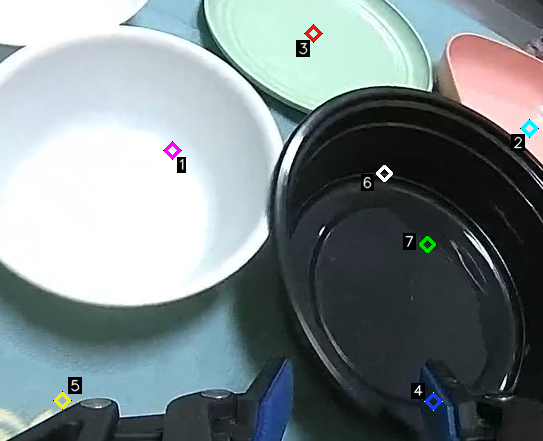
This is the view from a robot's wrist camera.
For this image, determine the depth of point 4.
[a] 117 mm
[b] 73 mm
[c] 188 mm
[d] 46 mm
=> a
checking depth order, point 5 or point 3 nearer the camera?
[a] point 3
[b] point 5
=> b
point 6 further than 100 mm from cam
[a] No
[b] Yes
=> b
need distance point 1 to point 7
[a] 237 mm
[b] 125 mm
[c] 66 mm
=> b
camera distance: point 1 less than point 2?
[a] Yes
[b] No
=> a
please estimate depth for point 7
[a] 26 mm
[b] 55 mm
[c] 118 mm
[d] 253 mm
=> d
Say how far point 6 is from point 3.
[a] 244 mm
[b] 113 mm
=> b
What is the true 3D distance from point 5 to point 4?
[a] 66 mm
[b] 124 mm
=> b
